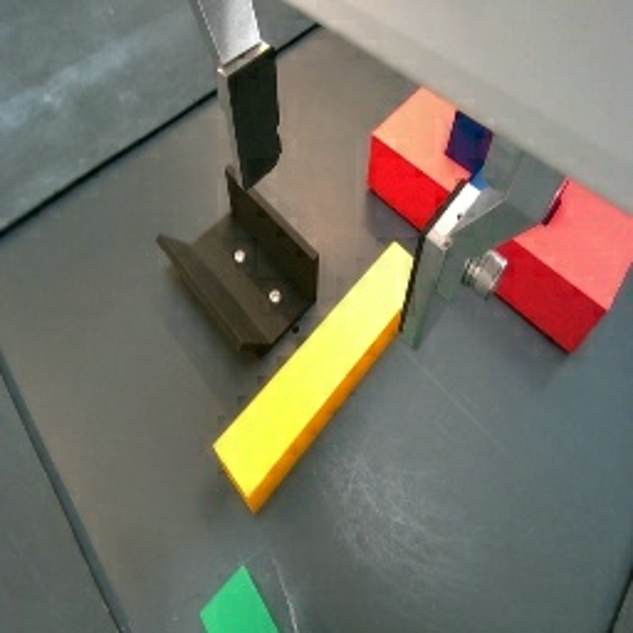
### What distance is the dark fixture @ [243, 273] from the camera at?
36.4 cm

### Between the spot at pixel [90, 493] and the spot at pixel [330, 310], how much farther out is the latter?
6.9 cm

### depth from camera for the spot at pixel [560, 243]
31.7 cm

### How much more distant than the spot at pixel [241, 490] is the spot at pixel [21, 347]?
7.9 cm

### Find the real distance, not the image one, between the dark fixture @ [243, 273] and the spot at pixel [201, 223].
7.5 cm

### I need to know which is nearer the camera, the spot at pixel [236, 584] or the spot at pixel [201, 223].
The spot at pixel [236, 584]

